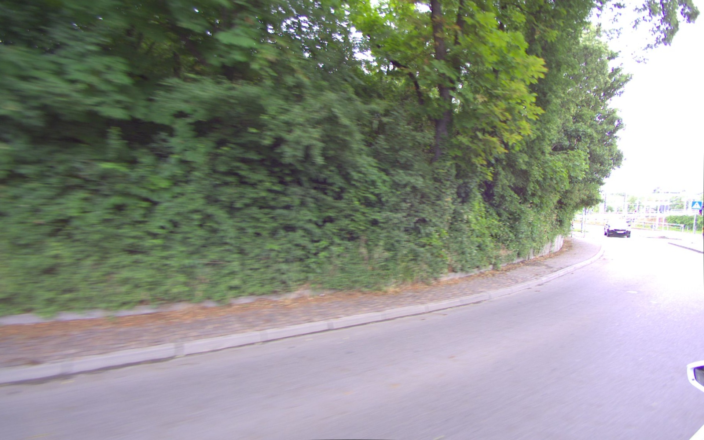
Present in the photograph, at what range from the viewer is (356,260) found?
711 centimetres

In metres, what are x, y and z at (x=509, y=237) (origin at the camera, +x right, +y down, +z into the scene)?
(5.23, 0.48, 12.18)

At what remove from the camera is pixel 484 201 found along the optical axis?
11663 mm

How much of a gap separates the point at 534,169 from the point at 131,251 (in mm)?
12148

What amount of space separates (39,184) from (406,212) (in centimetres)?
634

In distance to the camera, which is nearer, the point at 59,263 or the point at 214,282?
the point at 59,263

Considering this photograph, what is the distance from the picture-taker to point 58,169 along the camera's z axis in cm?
471

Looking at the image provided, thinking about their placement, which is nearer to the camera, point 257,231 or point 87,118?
point 87,118

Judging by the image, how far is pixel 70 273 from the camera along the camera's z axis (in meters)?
4.68

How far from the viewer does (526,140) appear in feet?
37.9

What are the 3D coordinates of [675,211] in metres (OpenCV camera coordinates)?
(50.86, -1.71, 57.30)

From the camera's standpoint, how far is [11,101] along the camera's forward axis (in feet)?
13.3

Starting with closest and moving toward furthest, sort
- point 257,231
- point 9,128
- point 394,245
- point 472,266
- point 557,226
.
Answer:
point 9,128, point 257,231, point 394,245, point 472,266, point 557,226

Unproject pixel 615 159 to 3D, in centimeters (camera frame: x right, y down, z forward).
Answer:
(1502, -347, 2077)

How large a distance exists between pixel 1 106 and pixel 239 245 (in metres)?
3.25

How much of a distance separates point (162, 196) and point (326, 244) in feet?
9.28

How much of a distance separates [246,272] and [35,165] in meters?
3.02

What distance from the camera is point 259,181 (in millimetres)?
6030

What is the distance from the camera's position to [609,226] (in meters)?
35.5

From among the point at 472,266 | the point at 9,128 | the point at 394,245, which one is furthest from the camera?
the point at 472,266

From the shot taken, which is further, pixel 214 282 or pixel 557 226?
pixel 557 226

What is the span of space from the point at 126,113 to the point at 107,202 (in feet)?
3.88

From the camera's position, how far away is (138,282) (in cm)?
496
